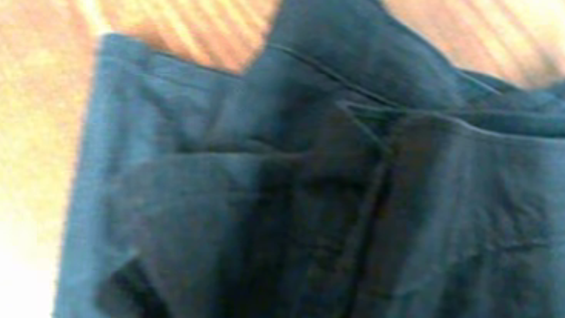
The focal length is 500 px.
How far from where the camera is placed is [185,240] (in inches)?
8.68

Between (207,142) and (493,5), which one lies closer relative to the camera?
(207,142)

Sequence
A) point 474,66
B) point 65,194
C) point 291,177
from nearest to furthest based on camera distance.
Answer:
point 65,194 → point 291,177 → point 474,66

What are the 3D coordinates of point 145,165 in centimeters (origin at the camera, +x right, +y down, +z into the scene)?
(-6.0, 0.3, 22.6)

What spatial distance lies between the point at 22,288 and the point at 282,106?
0.139 m

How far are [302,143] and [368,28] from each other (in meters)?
0.073

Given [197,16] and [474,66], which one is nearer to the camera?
[197,16]

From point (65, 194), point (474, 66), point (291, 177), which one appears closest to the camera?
point (65, 194)

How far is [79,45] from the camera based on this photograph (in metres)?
0.237

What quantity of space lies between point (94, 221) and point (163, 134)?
0.050m

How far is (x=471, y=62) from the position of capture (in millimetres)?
295

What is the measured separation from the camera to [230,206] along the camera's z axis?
0.231m

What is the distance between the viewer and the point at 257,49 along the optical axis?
0.260m

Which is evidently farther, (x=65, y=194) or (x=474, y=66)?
(x=474, y=66)

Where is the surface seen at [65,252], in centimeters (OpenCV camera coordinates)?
(-9.1, 4.0, 21.2)

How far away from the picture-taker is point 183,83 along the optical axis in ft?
0.796

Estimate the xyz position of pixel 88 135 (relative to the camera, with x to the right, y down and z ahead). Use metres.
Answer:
(-0.084, -0.010, 0.225)

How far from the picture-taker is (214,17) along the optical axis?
25.9cm

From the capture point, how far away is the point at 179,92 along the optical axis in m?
0.241

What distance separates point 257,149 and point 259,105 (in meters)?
0.022

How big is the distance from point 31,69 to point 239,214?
110mm

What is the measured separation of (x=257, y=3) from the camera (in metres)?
0.268

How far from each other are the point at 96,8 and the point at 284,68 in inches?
3.59
